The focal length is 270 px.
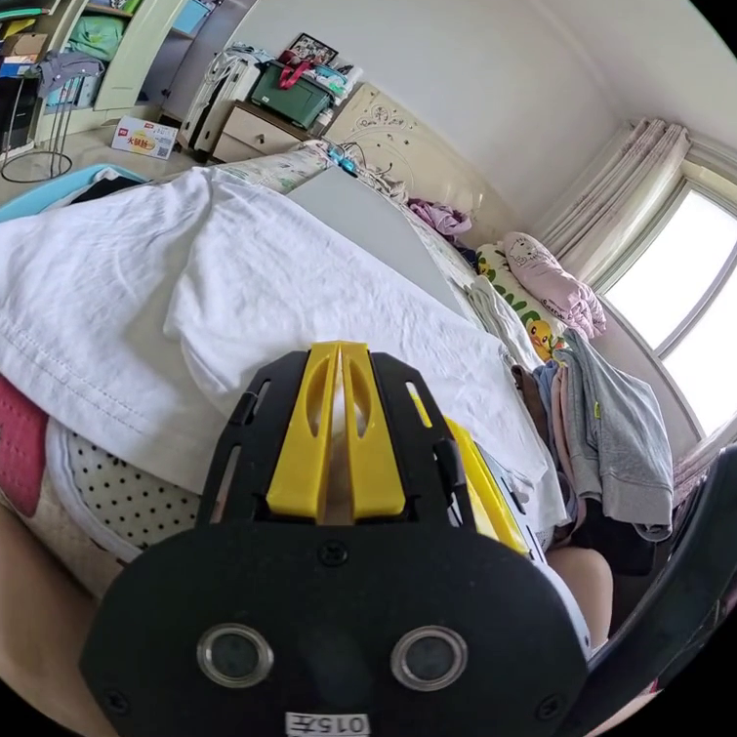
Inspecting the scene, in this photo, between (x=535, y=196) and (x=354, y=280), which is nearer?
(x=354, y=280)

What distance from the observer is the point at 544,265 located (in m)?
1.219

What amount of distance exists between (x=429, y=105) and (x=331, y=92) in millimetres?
735

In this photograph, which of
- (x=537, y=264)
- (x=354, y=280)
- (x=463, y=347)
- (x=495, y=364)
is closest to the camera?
(x=354, y=280)

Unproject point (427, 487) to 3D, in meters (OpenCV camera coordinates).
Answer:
(0.016, 0.031, 0.069)

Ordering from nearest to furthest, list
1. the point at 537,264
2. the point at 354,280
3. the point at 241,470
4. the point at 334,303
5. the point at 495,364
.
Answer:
the point at 241,470
the point at 334,303
the point at 354,280
the point at 495,364
the point at 537,264

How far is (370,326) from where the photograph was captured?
0.242m

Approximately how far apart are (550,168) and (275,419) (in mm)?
2747

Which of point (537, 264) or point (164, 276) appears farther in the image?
point (537, 264)

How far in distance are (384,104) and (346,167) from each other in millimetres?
754

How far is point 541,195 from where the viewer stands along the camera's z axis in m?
1.797

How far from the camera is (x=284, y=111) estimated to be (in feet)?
3.665

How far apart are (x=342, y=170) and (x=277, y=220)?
1.108 metres

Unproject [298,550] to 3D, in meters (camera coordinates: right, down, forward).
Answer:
(-0.013, 0.038, 0.049)

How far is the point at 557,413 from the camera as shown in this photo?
0.424 metres

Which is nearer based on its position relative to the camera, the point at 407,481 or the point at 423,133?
the point at 407,481

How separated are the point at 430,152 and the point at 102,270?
217.0cm

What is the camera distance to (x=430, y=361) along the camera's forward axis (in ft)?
0.921

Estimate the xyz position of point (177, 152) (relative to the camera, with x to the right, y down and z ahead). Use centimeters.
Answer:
(-113.9, -128.6, 104.7)

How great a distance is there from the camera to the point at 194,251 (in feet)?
0.488

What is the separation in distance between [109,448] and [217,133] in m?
1.860

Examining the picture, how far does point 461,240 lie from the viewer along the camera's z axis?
1880 mm

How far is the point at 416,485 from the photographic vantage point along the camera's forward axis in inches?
2.73
